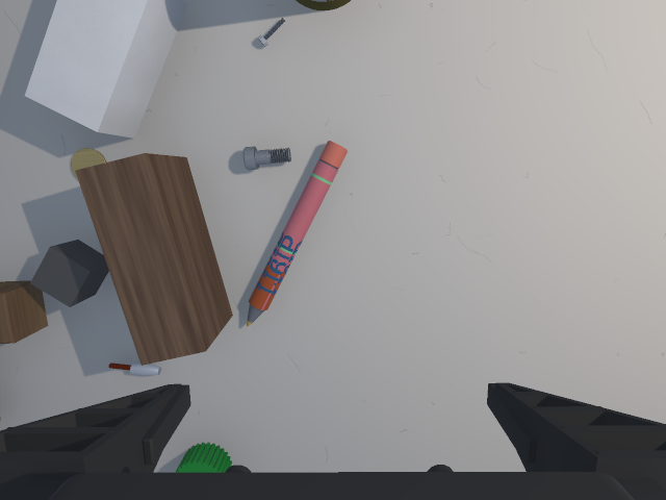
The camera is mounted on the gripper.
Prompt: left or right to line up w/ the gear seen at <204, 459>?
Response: left

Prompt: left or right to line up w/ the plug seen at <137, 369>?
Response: left

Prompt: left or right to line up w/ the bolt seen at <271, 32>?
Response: left

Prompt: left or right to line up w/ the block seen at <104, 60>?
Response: left

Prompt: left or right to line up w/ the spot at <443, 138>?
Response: right

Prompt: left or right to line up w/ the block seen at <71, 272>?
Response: left

